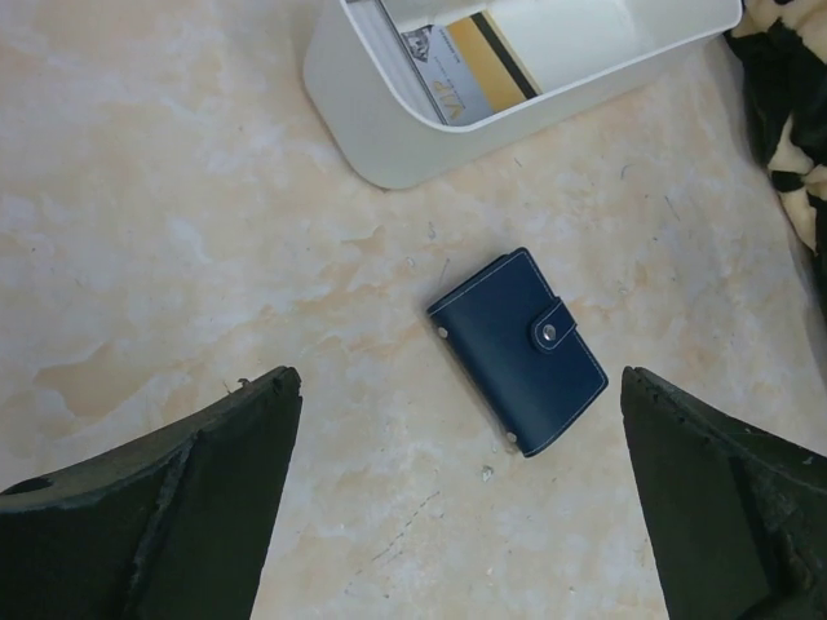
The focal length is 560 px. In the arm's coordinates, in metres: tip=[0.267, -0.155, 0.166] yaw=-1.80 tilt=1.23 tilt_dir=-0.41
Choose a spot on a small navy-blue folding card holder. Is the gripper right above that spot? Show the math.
Small navy-blue folding card holder: pixel (518, 350)
Where the gripper would land: (318, 432)
Gap right in the image ≈ 0.108 m
Gap up in the image ≈ 0.051 m
Image right, in the arm's axes = (cos(yaw), sin(yaw)) = (cos(-1.80), sin(-1.80)) = (-0.227, -0.974)
Image up, in the arm's axes = (-sin(yaw), cos(yaw)) = (0.974, -0.227)
Move = gap right × image right + gap up × image up = 0.108 × (-0.227, -0.974) + 0.051 × (0.974, -0.227) = (0.025, -0.117) m
Goal = tip + move = (0.267, -0.155) + (0.025, -0.117) = (0.292, -0.272) m
Length of the move = √(0.025² + (-0.117)²) = 0.120 m
Lined up (within 0.02 m)? 0.120 ≥ 0.02, so no
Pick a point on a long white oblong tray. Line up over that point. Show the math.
Long white oblong tray: pixel (393, 129)
Where the gripper would land: (318, 432)
Gap right in the image ≈ 0.008 m
Gap up in the image ≈ 0.136 m
Image right, in the arm's axes = (cos(yaw), sin(yaw)) = (cos(-1.80), sin(-1.80)) = (-0.227, -0.974)
Image up, in the arm's axes = (-sin(yaw), cos(yaw)) = (0.974, -0.227)
Move = gap right × image right + gap up × image up = 0.008 × (-0.227, -0.974) + 0.136 × (0.974, -0.227) = (0.131, -0.039) m
Goal = tip + move = (0.267, -0.155) + (0.131, -0.039) = (0.398, -0.194) m
Length of the move = √(0.131² + (-0.039)²) = 0.137 m
Lined up already (within 0.02 m)? 0.137 ≥ 0.02, so no
